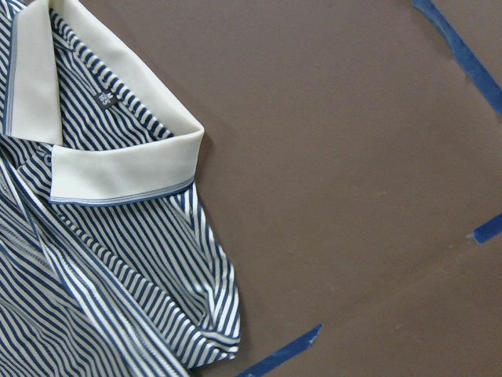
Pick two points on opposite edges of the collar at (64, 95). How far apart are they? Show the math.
Physical size ~ 18.0 cm
Edges: (12, 39), (155, 195)
Size in pixels = sqrt((155 - 12)**2 + (195 - 39)**2) = 212 px
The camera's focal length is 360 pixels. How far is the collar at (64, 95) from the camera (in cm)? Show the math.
Depth = focal length * physical size / size in pixels = 360 * 18.0 / 212 = 30.6 cm
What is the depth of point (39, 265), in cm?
30.9
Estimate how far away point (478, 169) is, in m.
0.232
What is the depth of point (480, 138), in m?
0.231
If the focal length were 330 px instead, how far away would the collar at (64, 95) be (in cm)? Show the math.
Depth = focal length * physical size / size in pixels = 330 * 18.0 / 212 = 28.0 cm
